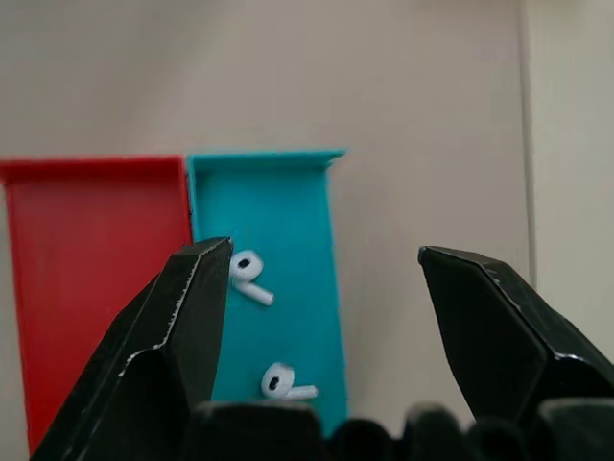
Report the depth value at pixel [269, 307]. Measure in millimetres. ~176 millimetres.
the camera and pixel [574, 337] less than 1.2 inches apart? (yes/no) No.
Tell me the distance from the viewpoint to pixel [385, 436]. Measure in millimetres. ~57 millimetres.
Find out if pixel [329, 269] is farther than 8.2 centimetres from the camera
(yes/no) Yes.
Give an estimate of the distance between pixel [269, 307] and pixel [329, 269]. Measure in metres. ~0.035 metres.
